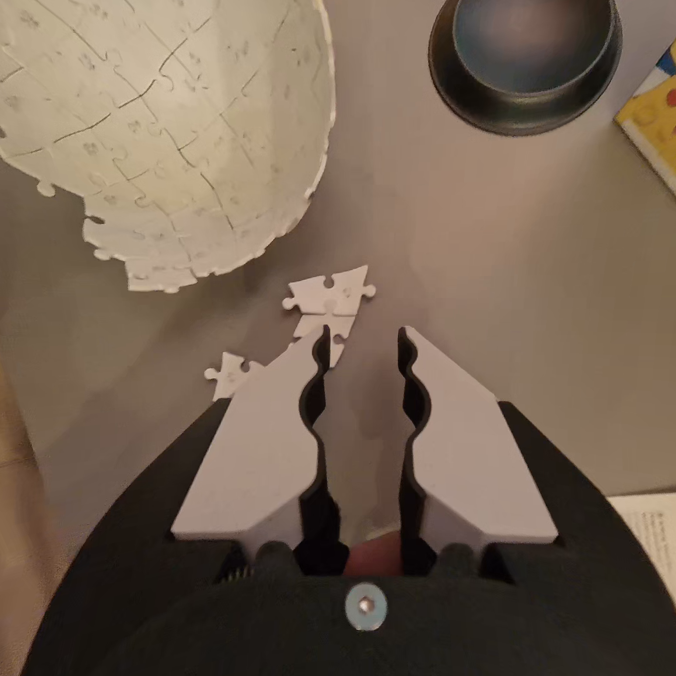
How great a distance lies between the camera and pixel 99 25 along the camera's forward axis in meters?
0.162

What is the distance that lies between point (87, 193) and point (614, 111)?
0.250 meters

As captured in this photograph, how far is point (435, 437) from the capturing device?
0.079 metres

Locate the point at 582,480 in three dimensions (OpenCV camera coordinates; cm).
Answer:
(5.1, 3.0, 6.7)

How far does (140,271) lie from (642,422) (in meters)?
0.232

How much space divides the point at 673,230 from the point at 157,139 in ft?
0.821

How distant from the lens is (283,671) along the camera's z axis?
0.041 metres

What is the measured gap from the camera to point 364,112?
193 millimetres

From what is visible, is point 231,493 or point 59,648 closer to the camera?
point 59,648

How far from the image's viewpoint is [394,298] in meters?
0.176

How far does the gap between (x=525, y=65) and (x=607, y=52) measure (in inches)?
1.50

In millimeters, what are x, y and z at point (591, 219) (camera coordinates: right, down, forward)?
(122, -55, 164)

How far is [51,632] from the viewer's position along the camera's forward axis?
50mm

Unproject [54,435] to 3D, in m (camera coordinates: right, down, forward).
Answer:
(-0.151, 0.055, 0.200)

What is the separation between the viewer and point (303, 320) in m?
0.183

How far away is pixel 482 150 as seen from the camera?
17.8cm

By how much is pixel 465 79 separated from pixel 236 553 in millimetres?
212

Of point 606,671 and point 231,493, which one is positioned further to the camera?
point 231,493

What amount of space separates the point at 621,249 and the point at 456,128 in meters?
0.100

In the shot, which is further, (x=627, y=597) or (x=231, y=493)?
(x=231, y=493)

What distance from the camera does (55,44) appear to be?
0.158m
